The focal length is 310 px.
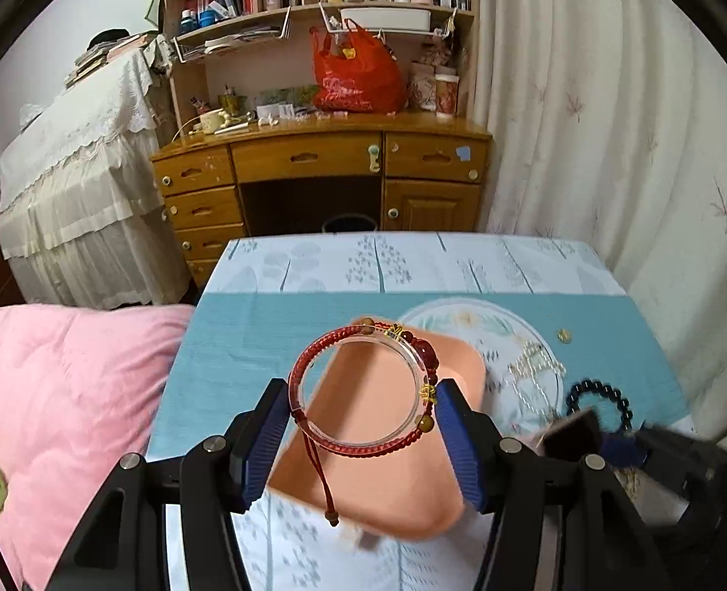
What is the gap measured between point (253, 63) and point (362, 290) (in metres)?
1.342

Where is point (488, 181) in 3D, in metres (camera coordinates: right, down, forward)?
(0.410, -0.377, 0.892)

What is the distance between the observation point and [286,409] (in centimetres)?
11.1

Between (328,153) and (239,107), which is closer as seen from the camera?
(328,153)

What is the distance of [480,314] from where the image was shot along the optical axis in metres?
0.344

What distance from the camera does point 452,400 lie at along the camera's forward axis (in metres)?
0.101

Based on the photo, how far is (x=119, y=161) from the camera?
0.772 metres

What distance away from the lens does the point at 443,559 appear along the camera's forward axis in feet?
0.523

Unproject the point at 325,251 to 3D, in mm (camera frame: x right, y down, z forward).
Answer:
(-55, -65, 439)

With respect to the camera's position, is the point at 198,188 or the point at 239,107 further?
the point at 239,107

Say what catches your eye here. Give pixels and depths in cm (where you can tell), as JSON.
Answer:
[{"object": "wooden desk", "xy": [321, 172], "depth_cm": 91.4}, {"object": "pink tray", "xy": [375, 483], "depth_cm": 21.0}, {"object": "curtain", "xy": [608, 147]}, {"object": "red braided bracelet", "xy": [365, 389]}, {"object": "pink quilt", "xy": [59, 394]}]

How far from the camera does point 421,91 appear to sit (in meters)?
1.027

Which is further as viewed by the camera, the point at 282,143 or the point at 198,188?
the point at 198,188

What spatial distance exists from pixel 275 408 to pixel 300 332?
231mm

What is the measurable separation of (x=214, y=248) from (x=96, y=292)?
2.428 feet

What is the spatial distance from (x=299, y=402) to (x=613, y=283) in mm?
533

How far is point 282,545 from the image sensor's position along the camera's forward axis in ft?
0.554

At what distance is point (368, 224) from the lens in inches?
51.73
